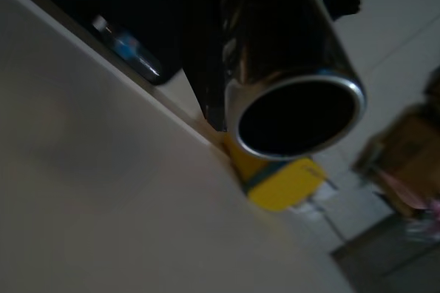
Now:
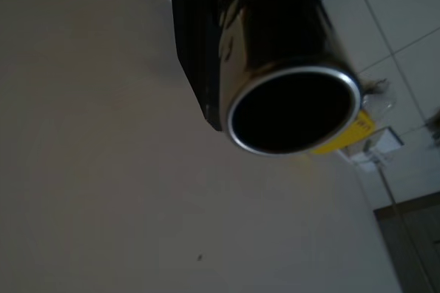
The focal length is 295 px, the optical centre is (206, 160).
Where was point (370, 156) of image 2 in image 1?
[314, 205]
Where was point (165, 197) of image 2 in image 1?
out of view
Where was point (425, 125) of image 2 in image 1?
[350, 169]
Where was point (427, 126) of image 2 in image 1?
[352, 170]
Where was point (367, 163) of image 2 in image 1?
[313, 213]
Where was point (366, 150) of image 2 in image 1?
[309, 200]
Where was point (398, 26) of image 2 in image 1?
hidden
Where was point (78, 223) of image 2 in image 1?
out of view
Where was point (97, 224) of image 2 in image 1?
out of view
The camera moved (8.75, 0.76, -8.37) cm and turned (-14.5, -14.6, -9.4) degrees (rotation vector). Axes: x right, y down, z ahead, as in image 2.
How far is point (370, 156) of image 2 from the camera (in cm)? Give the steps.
Match in image 1: (314, 205)
Lens distortion: small
Without the rotation = (314, 205) rotated by (14.5, 14.6, 9.4) degrees = (404, 157)
Parallax in x = 404 - 370 = 34 px
Pixels from centre = 404 - 206 = 198 px
Depth = (focal length * move right - pixels from centre * move ahead) / parallax = (295 * 8.75 - 198 * (-8.37)) / 34 = (2581.25 - (-1657.26)) / 34 = 4238.51 / 34 = 124.7 cm
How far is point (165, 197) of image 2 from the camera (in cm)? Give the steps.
Match in image 1: out of view, so can't triangulate
Depth ~ 41.9 cm
